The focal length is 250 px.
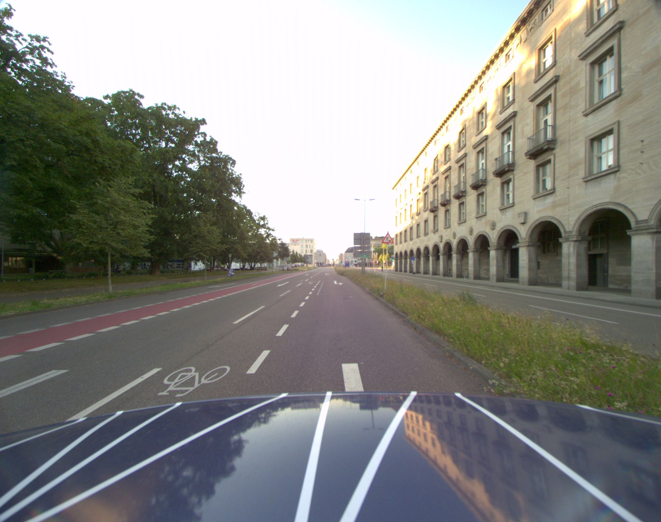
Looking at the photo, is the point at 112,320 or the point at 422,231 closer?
the point at 112,320

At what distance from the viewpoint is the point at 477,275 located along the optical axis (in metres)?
26.0

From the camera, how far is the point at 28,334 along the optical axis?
6693 millimetres

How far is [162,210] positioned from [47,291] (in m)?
9.89

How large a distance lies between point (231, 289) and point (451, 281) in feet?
70.6

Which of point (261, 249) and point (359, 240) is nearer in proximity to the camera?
point (359, 240)

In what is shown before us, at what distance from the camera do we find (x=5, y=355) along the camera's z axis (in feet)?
16.3

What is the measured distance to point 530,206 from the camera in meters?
18.7

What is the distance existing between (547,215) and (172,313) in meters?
22.7

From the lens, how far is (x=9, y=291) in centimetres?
1381

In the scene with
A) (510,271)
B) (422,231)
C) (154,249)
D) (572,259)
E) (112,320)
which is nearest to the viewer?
(112,320)

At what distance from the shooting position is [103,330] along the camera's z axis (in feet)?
22.6

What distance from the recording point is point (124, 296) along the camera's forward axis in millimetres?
13487

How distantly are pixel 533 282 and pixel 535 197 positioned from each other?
6.20 meters

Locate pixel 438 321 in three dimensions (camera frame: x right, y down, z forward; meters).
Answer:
(2.52, 1.41, 5.84)

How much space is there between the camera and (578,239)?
591 inches

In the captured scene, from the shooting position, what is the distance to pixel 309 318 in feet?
25.9

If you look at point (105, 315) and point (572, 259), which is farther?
point (572, 259)

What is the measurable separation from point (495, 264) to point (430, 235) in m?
15.9

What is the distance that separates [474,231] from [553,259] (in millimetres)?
6974

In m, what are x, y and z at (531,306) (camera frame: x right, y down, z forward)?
(8.63, 1.98, 10.77)

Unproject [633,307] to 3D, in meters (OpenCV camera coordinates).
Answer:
(12.96, 1.99, 10.75)

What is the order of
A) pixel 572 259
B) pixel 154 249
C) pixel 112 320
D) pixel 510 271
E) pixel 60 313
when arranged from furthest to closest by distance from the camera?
pixel 154 249, pixel 510 271, pixel 572 259, pixel 60 313, pixel 112 320
